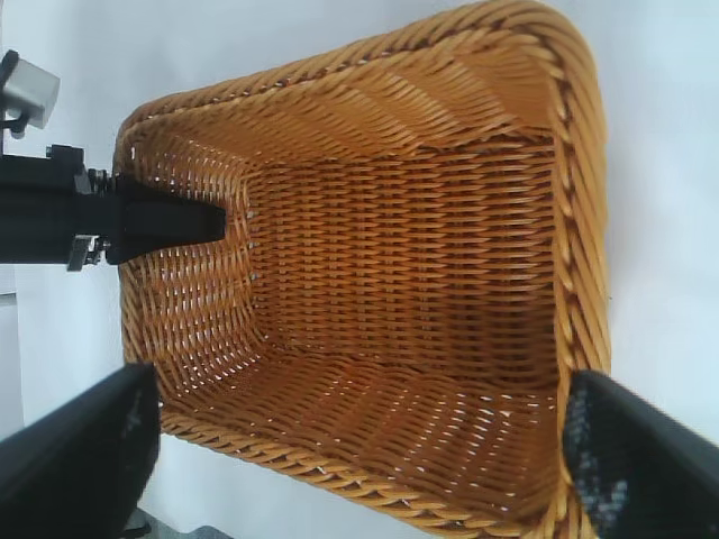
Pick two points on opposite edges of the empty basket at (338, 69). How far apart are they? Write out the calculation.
Actual size: about 18.7 cm
Opposite edges: (357, 41), (368, 506)
Size in pixels = sqrt((368 - 357)^2 + (506 - 41)^2) = 465 px
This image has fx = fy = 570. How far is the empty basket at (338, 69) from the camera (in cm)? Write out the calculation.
Distance from the camera = focal length * actual size / size in pixels = 570 * 18.7 / 465 = 22.9 cm
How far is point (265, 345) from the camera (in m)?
0.39
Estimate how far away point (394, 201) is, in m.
0.32
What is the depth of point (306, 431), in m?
0.29
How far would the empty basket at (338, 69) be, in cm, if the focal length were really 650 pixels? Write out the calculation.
Distance from the camera = focal length * actual size / size in pixels = 650 * 18.7 / 465 = 26.1 cm
